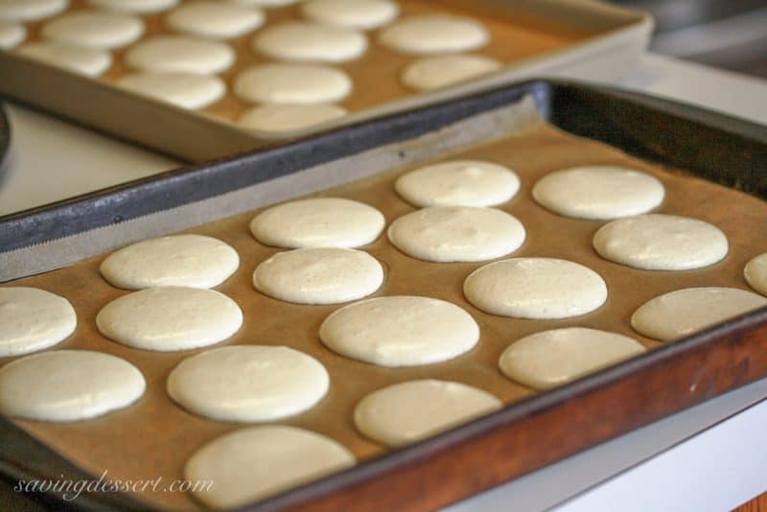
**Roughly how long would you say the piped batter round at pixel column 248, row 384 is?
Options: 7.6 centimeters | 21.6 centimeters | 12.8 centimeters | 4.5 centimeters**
4.5 centimeters

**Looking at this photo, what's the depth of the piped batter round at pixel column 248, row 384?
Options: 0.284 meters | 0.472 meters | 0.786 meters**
0.472 meters

